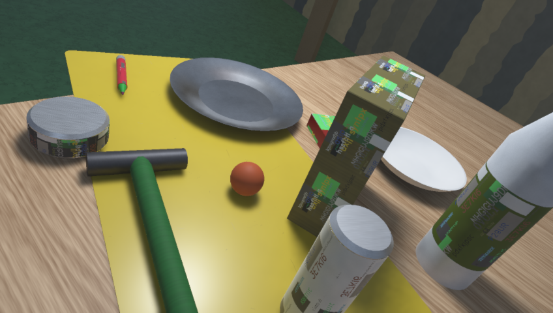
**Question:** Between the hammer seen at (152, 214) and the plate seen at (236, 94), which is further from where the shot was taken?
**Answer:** I think the plate.

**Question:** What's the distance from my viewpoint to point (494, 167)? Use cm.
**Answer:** Approximately 38.5 centimetres.

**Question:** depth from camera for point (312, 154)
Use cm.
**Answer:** Point (312, 154) sits about 58.9 centimetres away.

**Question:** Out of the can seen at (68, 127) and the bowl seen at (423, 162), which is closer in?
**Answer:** It's the can.

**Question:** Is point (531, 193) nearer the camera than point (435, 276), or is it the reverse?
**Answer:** Point (531, 193) sits closer.

